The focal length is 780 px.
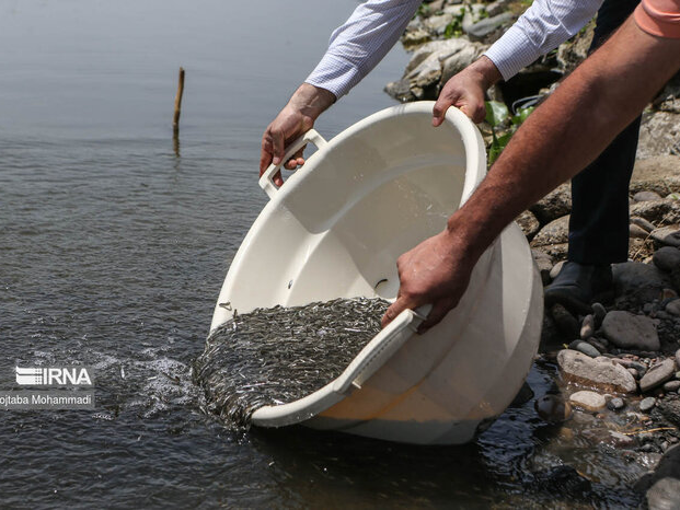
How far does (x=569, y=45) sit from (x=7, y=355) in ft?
20.1

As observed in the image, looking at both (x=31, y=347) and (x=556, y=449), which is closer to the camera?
(x=556, y=449)

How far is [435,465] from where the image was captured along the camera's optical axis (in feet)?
8.97

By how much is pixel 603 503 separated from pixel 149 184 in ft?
15.0

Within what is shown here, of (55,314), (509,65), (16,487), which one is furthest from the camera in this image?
(55,314)

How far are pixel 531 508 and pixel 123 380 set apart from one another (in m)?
1.70

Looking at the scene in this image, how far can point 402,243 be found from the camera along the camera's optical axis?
3858 mm

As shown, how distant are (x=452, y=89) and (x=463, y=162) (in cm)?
41

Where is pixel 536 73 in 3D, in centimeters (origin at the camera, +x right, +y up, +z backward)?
(215, 199, -858)

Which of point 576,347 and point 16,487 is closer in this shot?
point 16,487

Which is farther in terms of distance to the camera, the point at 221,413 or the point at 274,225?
the point at 274,225

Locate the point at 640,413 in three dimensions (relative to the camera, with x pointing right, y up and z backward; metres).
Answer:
(1.16, -0.61, -3.03)

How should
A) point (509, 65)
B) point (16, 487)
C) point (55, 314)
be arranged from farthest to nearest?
1. point (55, 314)
2. point (509, 65)
3. point (16, 487)

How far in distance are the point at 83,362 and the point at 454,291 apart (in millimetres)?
1873

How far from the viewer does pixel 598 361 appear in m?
3.30

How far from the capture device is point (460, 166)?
339 cm

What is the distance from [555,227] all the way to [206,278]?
78.7 inches

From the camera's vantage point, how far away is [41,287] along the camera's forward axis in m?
4.07

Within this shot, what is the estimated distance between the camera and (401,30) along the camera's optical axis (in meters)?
3.53

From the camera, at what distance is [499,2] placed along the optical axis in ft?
42.0

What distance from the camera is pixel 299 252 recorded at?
3700 millimetres

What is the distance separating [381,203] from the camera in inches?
150

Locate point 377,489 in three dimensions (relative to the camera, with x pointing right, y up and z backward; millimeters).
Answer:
(125, -790, -2624)
